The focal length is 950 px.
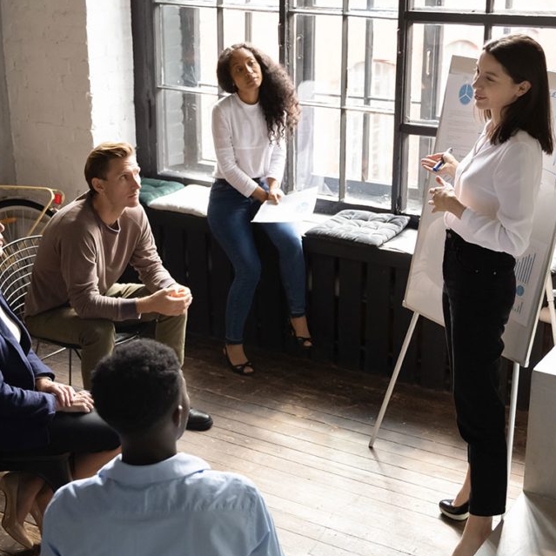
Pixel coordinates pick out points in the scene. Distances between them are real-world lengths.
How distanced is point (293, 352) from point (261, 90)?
1.23 metres

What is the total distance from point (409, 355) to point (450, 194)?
1.55 metres

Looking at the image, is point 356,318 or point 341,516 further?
point 356,318

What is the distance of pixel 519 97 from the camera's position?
2643 mm

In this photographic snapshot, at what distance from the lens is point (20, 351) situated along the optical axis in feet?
9.28

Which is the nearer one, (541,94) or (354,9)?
(541,94)

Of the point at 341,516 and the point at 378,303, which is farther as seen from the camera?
the point at 378,303

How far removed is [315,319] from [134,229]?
1.13 m

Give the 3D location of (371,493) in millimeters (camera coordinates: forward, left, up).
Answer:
(3364, -328, -761)

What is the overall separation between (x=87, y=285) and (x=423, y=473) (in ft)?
4.58

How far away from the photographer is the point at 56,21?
4.67 m

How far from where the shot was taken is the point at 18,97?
492 cm

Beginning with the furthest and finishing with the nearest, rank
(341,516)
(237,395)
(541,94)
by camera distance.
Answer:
(237,395) → (341,516) → (541,94)

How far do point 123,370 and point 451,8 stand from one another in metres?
2.87

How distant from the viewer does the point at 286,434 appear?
3775 millimetres

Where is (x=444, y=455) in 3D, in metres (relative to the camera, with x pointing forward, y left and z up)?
(3.62, -0.63, -0.67)

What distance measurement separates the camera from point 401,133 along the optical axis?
4.25m

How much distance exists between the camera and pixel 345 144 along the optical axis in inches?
175

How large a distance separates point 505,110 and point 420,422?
1.61 metres

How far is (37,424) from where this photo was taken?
276cm

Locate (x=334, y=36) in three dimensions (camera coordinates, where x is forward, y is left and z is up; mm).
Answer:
(4329, -258, 1102)

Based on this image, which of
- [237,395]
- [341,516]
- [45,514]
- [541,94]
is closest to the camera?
[45,514]

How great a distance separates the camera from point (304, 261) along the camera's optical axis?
14.3 feet
